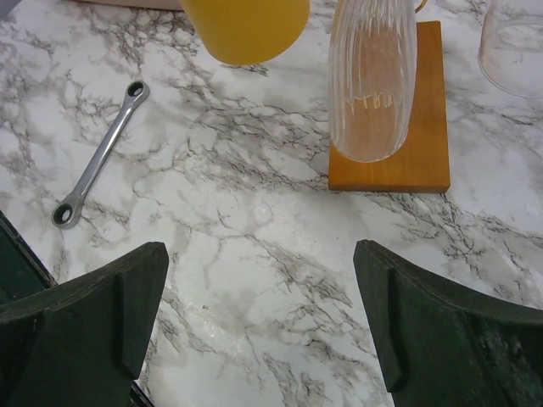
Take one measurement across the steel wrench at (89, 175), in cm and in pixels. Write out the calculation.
Real size ≈ 22.8 cm
Edge pixels: (59, 226), (145, 83)
Apparent size = √((145 − 59)² + (226 − 83)²) = 167 px
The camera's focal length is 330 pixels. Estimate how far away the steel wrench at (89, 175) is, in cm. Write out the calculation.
Distance = focal length × real size ÷ apparent size = 330 × 22.8 ÷ 167 = 45.1 cm
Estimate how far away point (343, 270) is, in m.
0.34
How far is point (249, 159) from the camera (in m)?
0.41
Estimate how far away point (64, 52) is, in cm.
55.4
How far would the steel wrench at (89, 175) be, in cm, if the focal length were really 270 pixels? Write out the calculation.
Distance = focal length × real size ÷ apparent size = 270 × 22.8 ÷ 167 = 36.9 cm
